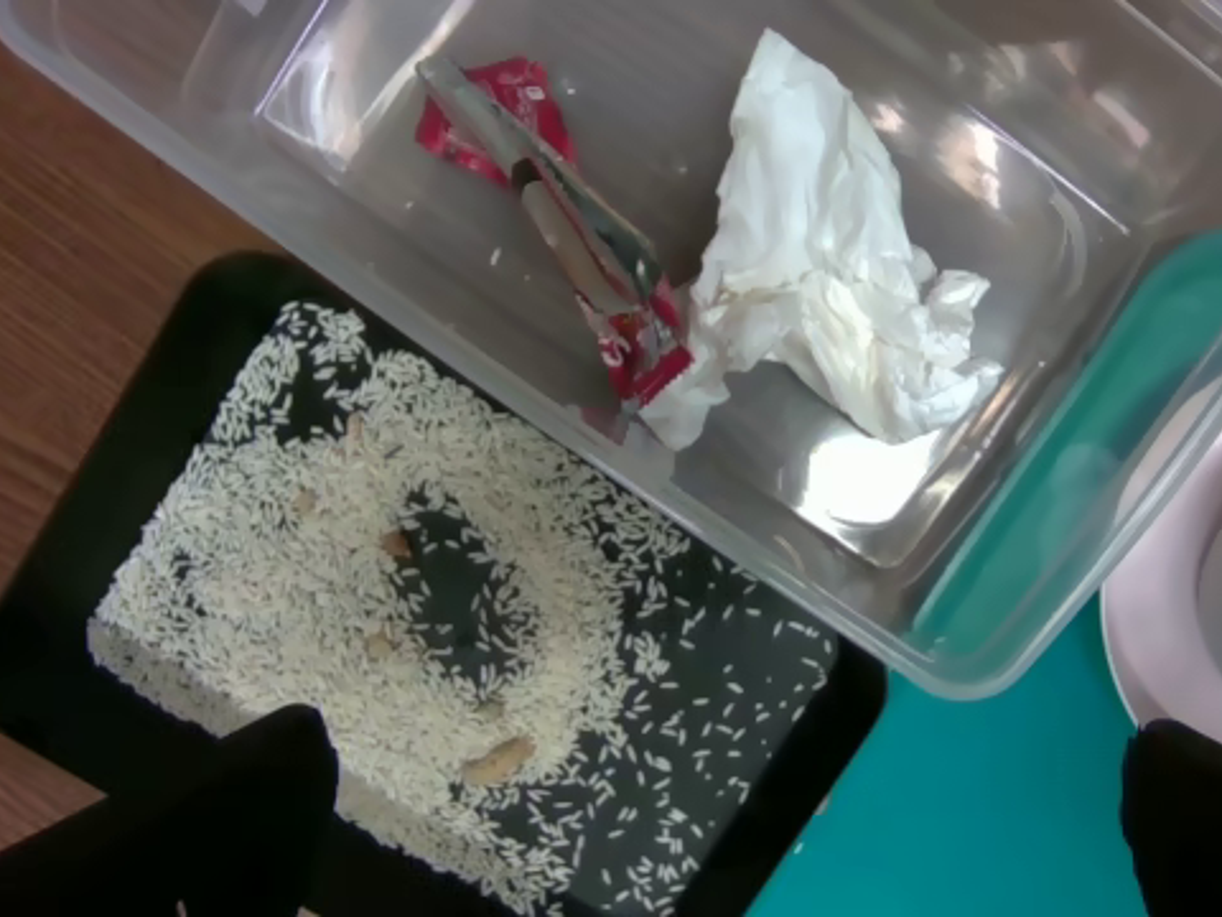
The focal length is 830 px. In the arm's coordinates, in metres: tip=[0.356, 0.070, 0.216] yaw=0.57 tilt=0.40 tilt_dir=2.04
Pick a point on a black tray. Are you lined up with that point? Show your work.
Black tray: pixel (54, 701)
Going straight down, the gripper lands at: (707, 518)
Offset right in the image ≈ -0.237 m
Offset up in the image ≈ -0.067 m
Image right, in the arm's axes = (cos(yaw), sin(yaw)) = (cos(0.57), sin(0.57)) = (0.842, 0.540)
Image up, in the arm's axes = (-sin(yaw), cos(yaw)) = (-0.540, 0.842)
Move = offset right · image right + offset up · image up = -0.237 · (0.842, 0.540) + (-0.067) · (-0.540, 0.842) = (-0.163, -0.184) m
Goal = tip + move = (0.356, 0.070) + (-0.163, -0.184) = (0.193, -0.114) m
Distance to move = √((-0.163)² + (-0.184)²) = 0.246 m
Lined up (within 0.02 m)? 0.246 ≥ 0.02, so no
